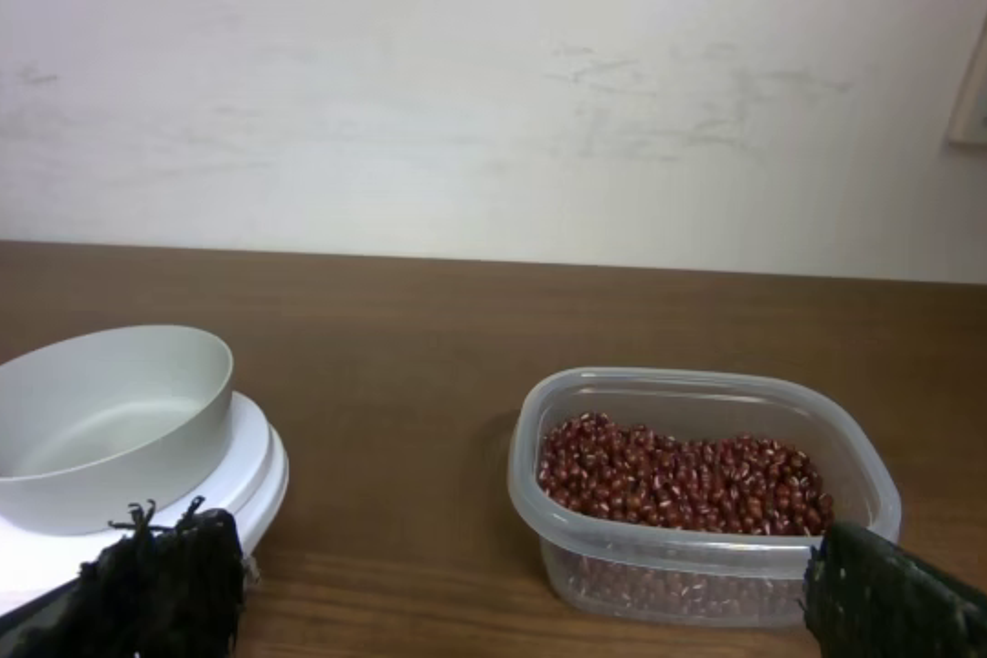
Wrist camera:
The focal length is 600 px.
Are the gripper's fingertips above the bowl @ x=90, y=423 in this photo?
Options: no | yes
no
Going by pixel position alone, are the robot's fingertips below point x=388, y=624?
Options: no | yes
no
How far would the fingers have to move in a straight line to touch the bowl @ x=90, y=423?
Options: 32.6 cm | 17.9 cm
32.6 cm
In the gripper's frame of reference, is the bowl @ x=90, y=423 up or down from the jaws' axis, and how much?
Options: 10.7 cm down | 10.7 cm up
10.7 cm down
